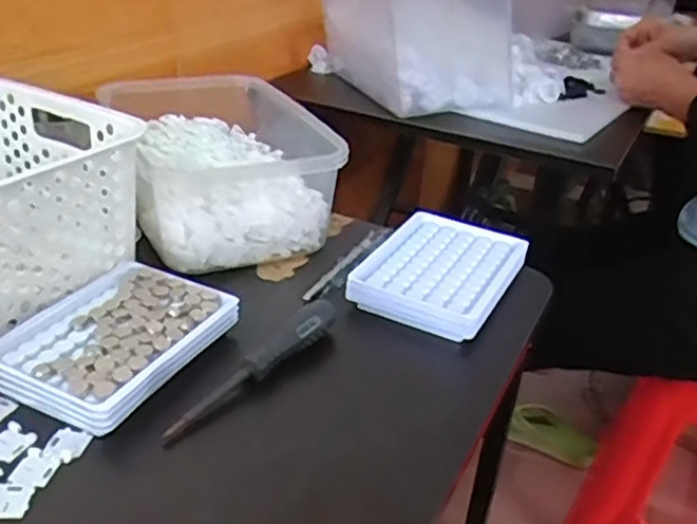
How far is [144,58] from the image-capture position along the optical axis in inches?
31.55

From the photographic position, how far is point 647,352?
966 millimetres

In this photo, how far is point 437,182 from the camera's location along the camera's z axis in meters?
1.554

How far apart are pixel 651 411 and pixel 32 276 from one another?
3.113 ft

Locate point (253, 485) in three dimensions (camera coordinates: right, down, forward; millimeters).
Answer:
(-50, 118, 369)

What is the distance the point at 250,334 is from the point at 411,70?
1.598ft

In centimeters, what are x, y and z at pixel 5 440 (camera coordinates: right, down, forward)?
(-18.6, 9.7, 37.8)

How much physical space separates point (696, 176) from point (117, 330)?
0.831 meters

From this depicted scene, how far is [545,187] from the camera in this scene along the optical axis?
876 mm

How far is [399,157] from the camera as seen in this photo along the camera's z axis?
0.965m

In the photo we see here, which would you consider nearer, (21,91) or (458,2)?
(21,91)

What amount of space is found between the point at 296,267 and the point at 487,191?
46.3 cm

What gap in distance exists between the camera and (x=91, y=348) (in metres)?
0.413

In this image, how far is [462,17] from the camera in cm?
96.2

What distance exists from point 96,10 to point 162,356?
0.490m

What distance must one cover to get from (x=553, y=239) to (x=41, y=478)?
0.754 metres

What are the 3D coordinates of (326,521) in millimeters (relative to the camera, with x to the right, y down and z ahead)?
(-11, 130, 349)

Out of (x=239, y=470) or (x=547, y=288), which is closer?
(x=239, y=470)

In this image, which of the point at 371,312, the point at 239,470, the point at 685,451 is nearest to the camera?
the point at 239,470

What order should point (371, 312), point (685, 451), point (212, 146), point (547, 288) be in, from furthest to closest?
point (685, 451), point (212, 146), point (547, 288), point (371, 312)

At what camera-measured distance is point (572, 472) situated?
1416 mm

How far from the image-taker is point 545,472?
1.407 metres

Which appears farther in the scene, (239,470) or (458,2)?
(458,2)
